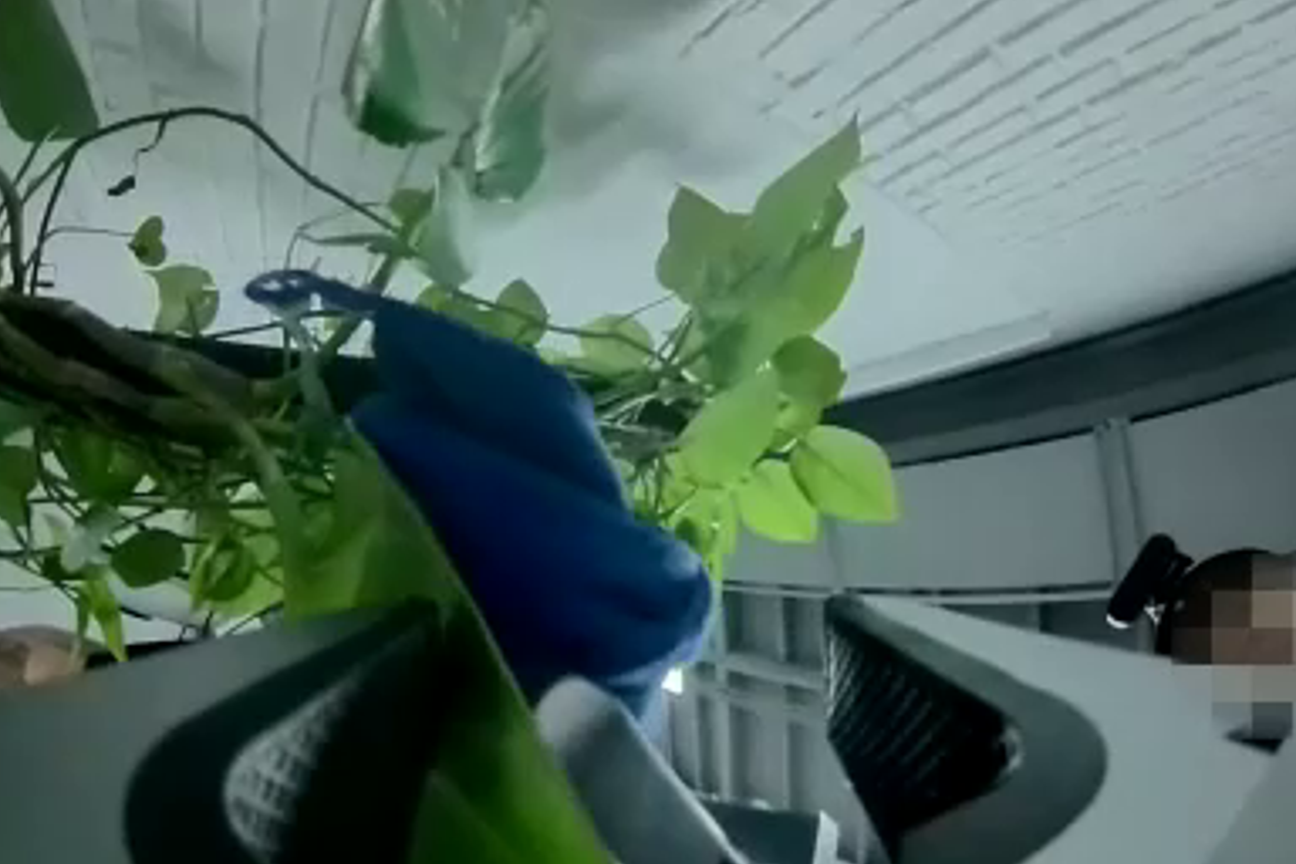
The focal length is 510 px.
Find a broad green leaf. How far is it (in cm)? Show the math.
Location: (845, 474)
Endpoints: (794, 474), (889, 474)
Size in pixels = 889 - 794 = 95 px
Physical size ≈ 12.8 cm
Distance from the camera = focal length × physical size / size in pixels = 510 × 12.8 / 95 = 68.7 cm
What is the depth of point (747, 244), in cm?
51.7
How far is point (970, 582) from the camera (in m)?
1.833
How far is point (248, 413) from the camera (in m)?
0.329
